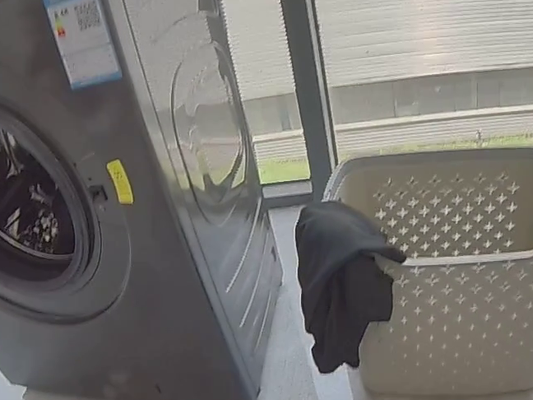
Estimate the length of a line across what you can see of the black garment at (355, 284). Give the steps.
Actual span: about 11.3 cm
Endpoints: (301, 289), (391, 282)
Span in the image = sqrt((391 - 301)^2 + (289 - 282)^2) = 90 px
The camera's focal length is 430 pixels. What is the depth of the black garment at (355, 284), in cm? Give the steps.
Distance from the camera = focal length * actual span / span in the image = 430 * 11.3 / 90 = 54.0 cm
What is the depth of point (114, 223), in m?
0.52
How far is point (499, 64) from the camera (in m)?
1.13
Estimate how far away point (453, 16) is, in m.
1.06
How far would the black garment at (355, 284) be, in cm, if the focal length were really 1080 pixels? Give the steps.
Distance from the camera = focal length * actual span / span in the image = 1080 * 11.3 / 90 = 135.6 cm
